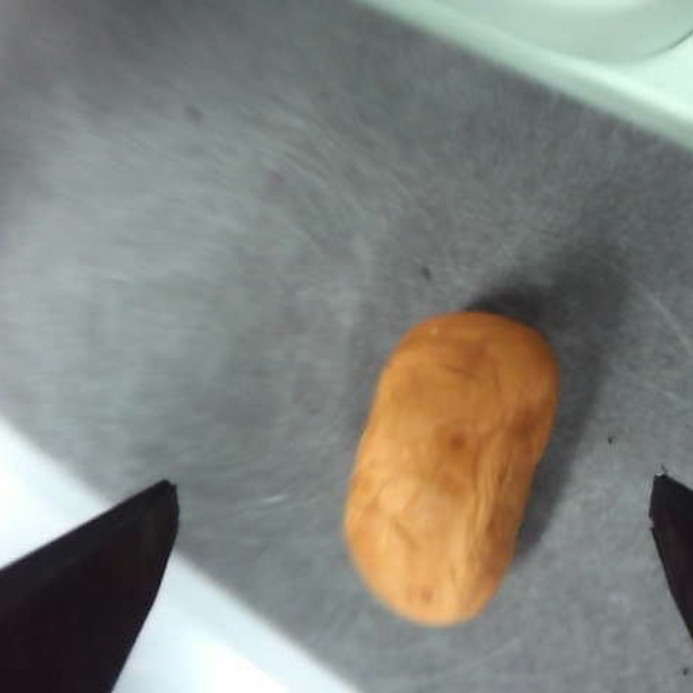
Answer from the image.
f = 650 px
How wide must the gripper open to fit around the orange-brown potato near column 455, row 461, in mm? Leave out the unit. 49
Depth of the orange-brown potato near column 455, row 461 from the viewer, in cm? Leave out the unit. 17
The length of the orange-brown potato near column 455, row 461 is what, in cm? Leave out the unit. 9
